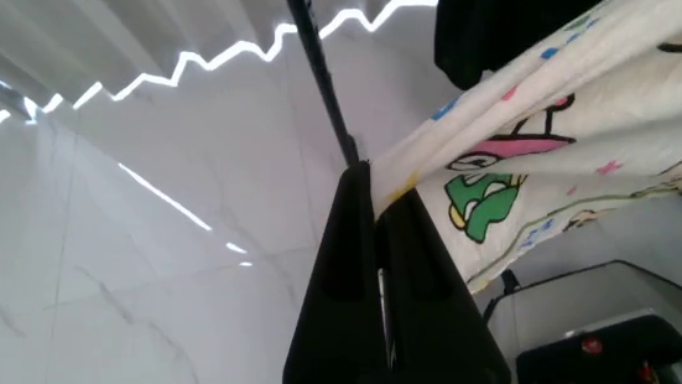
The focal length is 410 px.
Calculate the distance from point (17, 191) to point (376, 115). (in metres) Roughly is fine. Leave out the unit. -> 1.2
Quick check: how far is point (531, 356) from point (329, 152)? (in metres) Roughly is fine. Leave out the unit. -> 0.8
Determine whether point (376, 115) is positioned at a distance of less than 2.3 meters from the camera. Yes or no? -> yes
